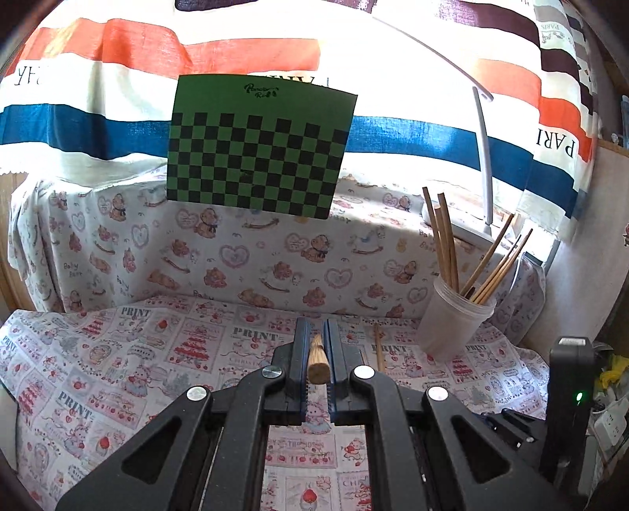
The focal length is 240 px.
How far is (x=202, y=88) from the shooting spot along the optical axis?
0.523 feet

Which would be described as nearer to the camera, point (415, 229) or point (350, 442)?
point (350, 442)

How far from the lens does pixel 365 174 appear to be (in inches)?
14.05

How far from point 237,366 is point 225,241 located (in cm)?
13.9

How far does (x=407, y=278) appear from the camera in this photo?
31.9cm

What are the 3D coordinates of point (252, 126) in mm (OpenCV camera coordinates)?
(-54, -122, 187)

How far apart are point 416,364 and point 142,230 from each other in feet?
1.267

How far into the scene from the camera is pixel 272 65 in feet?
0.807

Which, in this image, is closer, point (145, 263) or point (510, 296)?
point (145, 263)

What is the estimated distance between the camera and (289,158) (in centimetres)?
20.7

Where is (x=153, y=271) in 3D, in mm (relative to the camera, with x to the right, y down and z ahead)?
(-210, 12, 267)

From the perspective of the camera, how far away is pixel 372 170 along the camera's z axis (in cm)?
35.4

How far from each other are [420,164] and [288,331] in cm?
33.3

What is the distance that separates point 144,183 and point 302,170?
201 millimetres

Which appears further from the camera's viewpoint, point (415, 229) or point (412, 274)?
point (412, 274)

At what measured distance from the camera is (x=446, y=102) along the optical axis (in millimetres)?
283

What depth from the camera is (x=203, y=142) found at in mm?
188

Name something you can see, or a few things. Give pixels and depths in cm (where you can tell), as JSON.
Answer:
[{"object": "green checkered box", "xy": [256, 145], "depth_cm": 19.6}, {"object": "raised back wall", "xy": [236, 252], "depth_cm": 27.1}, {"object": "wooden chopstick", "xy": [318, 359]}, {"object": "cup", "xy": [452, 318], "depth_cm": 25.8}]
